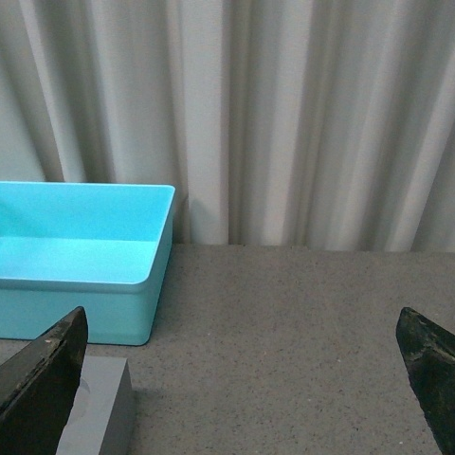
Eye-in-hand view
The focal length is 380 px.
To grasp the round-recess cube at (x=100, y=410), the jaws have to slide left.
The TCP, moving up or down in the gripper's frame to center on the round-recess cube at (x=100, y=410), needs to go 188 millimeters down.
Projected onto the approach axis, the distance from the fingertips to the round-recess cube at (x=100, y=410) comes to 101 millimeters.
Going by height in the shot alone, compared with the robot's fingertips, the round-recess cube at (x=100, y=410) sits lower.
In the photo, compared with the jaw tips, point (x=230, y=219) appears higher.
